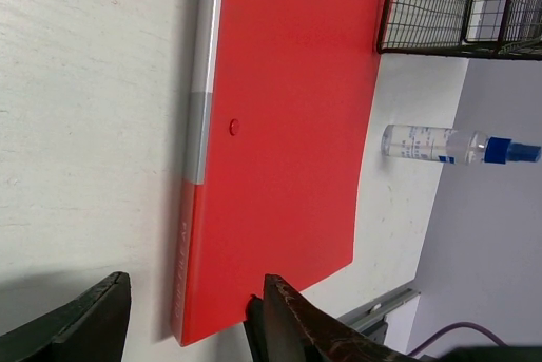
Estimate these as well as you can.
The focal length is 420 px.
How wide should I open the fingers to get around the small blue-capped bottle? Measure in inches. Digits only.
1.2
